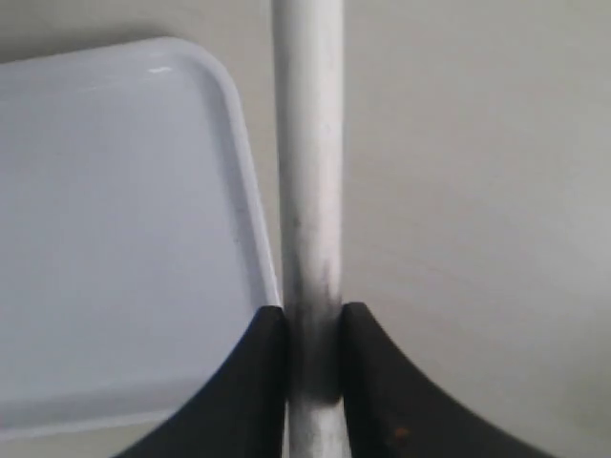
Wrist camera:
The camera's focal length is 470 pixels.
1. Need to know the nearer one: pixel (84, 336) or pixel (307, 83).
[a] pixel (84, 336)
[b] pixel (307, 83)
[b]
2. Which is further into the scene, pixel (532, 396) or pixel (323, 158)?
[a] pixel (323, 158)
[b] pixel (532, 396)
[b]
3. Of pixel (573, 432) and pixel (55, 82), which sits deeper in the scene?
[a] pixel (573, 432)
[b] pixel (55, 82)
[a]
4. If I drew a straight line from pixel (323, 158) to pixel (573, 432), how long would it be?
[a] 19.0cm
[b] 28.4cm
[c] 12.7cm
[b]
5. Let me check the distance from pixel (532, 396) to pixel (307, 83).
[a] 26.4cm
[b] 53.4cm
[a]
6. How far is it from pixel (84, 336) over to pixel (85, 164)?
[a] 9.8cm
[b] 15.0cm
[a]
